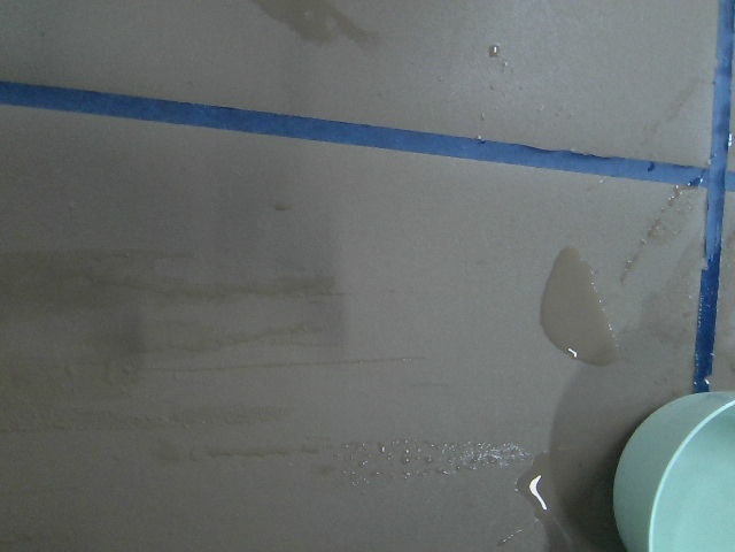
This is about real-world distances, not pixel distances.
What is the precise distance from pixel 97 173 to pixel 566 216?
0.214 metres

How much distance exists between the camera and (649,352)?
0.266m

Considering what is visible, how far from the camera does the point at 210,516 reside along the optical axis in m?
0.235

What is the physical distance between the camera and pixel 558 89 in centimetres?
25.8

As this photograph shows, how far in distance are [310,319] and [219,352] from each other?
0.138 ft

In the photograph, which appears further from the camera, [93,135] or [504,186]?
[504,186]

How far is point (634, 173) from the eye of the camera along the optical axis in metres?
0.264

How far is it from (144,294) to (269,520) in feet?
0.374

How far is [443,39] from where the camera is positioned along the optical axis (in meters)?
0.249

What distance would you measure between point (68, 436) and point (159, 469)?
0.132 feet

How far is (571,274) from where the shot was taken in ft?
0.851

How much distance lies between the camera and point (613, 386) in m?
0.263

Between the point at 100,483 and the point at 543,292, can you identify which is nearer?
the point at 100,483

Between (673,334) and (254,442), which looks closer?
(254,442)

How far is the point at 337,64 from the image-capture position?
0.242m

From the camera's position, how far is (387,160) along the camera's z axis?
246 mm

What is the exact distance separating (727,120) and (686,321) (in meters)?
0.105

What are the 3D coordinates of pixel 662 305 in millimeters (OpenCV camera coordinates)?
(147, 13, 267)

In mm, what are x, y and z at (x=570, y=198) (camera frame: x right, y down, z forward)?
(98, -39, 259)

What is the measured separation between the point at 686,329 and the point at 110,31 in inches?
11.92

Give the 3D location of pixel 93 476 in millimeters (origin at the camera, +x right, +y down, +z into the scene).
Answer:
(-117, 84, 227)
